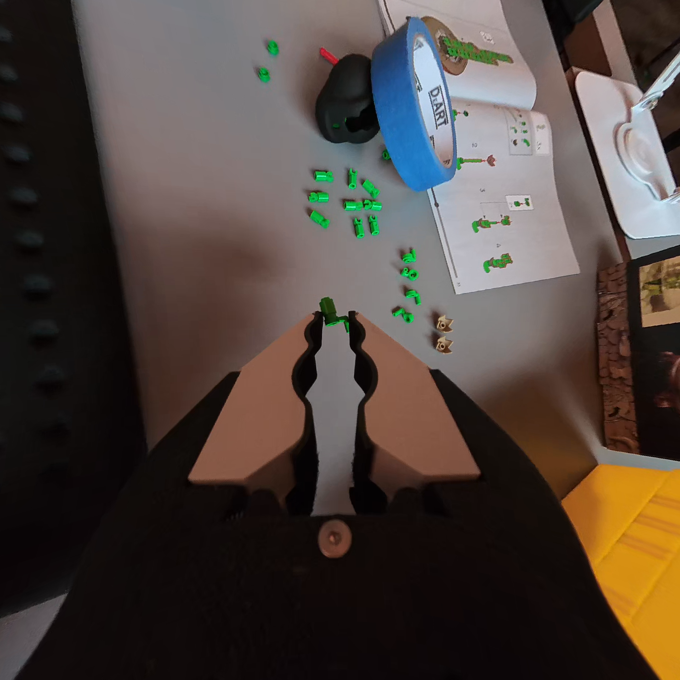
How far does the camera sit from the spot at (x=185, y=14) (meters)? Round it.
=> About 0.20 meters
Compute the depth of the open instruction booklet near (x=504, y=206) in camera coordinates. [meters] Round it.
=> About 0.28 meters
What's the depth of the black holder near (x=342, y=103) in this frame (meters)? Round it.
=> About 0.19 meters
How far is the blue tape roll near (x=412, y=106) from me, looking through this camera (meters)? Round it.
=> About 0.17 meters
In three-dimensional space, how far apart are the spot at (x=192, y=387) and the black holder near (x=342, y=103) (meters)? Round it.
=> About 0.21 meters
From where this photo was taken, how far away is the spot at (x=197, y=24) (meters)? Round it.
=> About 0.20 meters
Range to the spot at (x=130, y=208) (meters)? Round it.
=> About 0.17 meters
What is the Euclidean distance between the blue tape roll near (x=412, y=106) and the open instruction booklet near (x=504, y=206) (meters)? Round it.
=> About 0.16 meters
